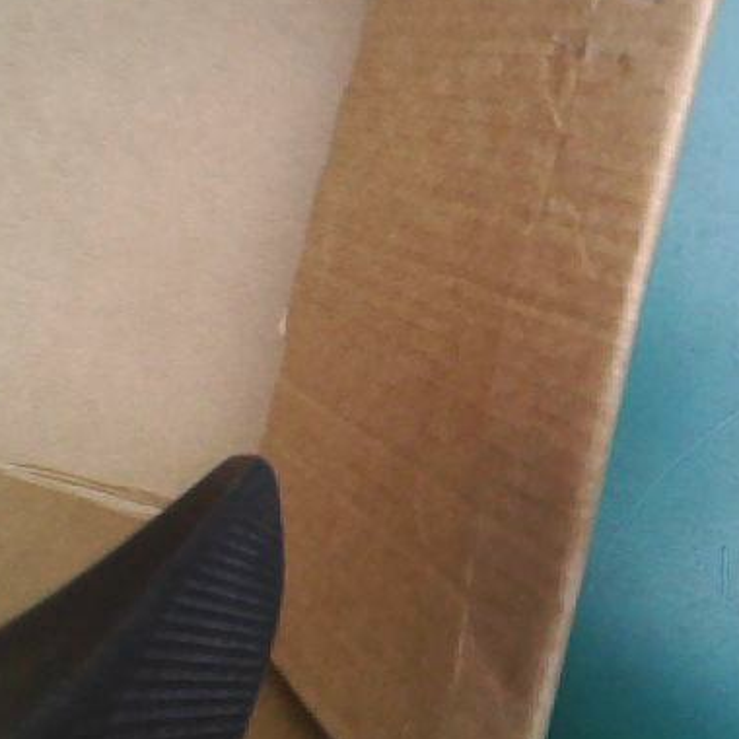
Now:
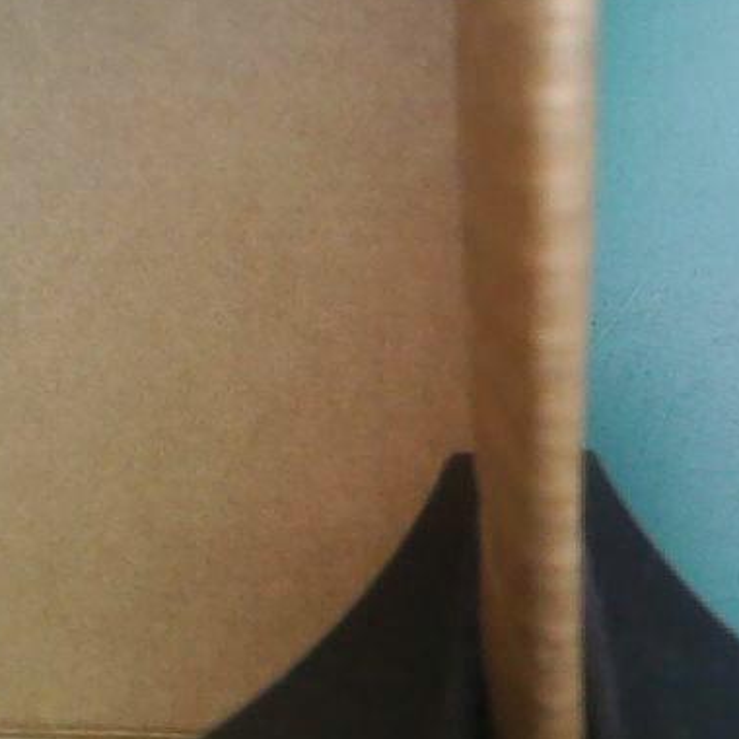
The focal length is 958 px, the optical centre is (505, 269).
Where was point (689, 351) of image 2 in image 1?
out of view
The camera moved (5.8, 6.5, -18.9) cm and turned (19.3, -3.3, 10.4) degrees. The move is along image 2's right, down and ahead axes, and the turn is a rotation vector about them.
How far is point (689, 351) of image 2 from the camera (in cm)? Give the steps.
Match in image 1: out of view, so can't triangulate
Estimated depth ≈ 40.5 cm
